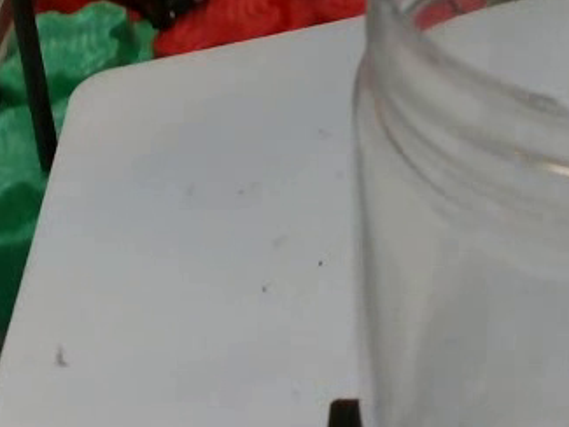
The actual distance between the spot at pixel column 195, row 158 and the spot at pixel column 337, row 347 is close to 8 inches.
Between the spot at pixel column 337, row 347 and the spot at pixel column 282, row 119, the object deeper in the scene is the spot at pixel column 282, row 119.
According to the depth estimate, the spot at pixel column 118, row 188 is 28 inches from the camera.
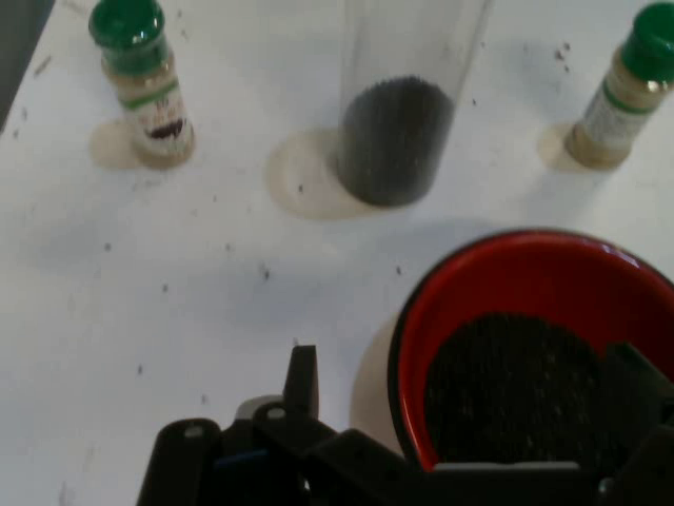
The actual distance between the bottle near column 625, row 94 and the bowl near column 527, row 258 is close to 4 inches.
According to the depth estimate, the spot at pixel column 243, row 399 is 13 inches from the camera.
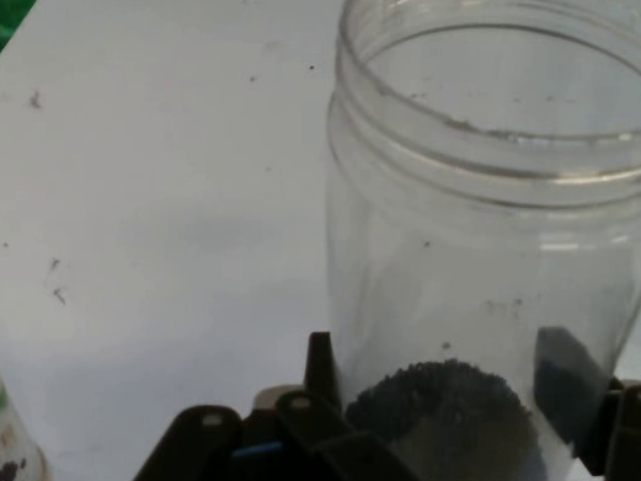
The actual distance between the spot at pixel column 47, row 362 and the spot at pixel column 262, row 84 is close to 8 inches.
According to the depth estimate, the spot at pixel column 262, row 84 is 17 inches from the camera.
